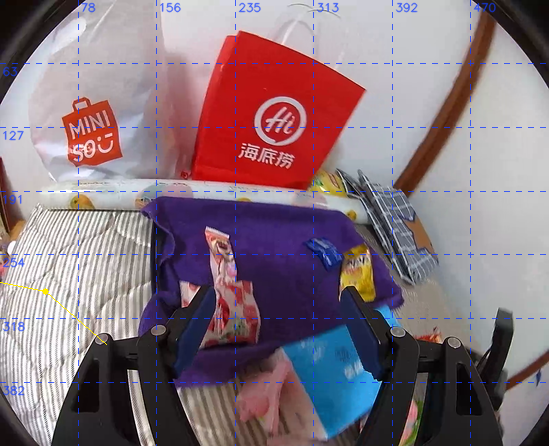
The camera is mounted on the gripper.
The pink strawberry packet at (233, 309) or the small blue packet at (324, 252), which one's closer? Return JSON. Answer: {"value": "pink strawberry packet"}
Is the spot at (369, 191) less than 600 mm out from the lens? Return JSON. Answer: {"value": true}
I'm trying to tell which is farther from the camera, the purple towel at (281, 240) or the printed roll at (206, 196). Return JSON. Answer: {"value": "purple towel"}
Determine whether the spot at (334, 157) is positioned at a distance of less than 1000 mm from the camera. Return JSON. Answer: {"value": true}
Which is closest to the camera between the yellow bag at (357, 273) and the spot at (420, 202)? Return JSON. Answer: {"value": "yellow bag at (357, 273)"}
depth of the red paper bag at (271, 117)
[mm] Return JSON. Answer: {"value_mm": 293}
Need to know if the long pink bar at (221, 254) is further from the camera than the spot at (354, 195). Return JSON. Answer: {"value": false}
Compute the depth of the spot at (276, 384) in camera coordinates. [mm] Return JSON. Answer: {"value_mm": 117}
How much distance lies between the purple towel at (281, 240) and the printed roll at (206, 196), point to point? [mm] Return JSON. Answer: {"value_mm": 131}
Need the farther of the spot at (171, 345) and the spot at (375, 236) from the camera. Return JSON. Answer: {"value": "spot at (375, 236)"}
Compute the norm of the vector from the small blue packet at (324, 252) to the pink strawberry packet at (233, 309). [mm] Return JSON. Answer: {"value_mm": 182}
